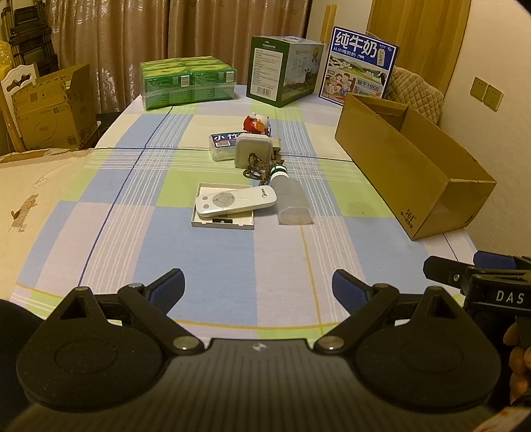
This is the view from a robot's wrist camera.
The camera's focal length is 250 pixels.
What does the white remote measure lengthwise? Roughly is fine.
118 millimetres.
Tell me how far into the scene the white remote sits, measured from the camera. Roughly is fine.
363 millimetres.
